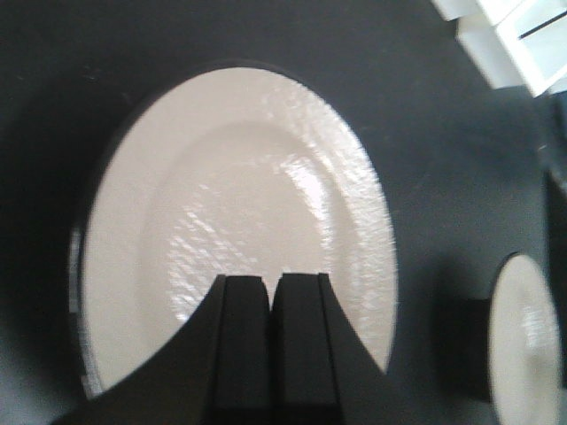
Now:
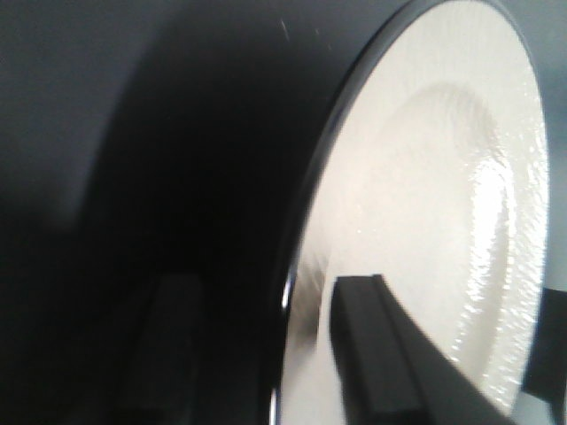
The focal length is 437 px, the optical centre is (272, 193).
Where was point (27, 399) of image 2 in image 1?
on the gripper
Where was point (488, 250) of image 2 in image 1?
[334, 251]
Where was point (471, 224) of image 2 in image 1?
[312, 231]
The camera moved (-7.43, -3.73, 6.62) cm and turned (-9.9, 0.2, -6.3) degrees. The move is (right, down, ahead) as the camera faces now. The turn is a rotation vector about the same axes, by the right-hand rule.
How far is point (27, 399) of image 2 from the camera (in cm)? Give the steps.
Match in image 1: it moves with the camera, so can't triangulate
Estimated depth ≈ 6.5 cm
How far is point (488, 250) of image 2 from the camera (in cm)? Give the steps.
Match in image 1: (334, 251)
Lens distortion: small
Without the rotation = (334, 251) rotated by (9.9, -0.2, 6.3) degrees = (329, 182)
Disparity in x = 329 - 488 = -159 px
Pixels from centre = 329 - 272 = 57 px
Depth = (focal length · move right - pixels from centre · move ahead) / disparity = (437 · (-7.43) - 57 · 6.62) / (-159) = (-3246.91 - 377.34) / (-159) = -3624.25 / (-159) = 22.8 cm
